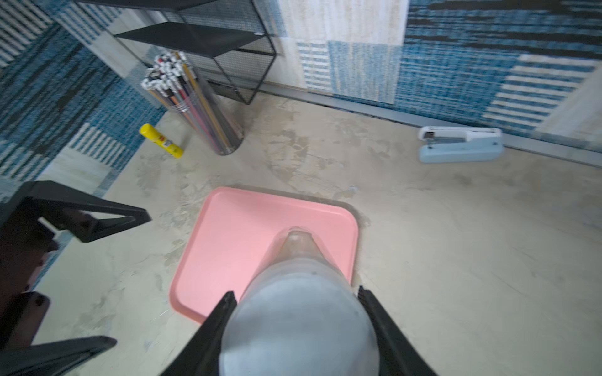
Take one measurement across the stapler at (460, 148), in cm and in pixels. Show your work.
True span ≈ 5.0 cm
Opposite edges: (460, 127), (460, 161)
Span in pixels = 161 − 127 = 34 px
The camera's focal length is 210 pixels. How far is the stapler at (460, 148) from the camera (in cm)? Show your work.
Depth = focal length × true span / span in pixels = 210 × 5.0 / 34 = 30.9 cm
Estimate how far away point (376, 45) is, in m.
0.346
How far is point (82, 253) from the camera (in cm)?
50.1
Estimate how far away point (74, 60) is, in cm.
48.7
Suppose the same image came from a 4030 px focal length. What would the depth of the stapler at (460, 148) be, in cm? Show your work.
Depth = focal length × true span / span in pixels = 4030 × 5.0 / 34 = 592.6 cm
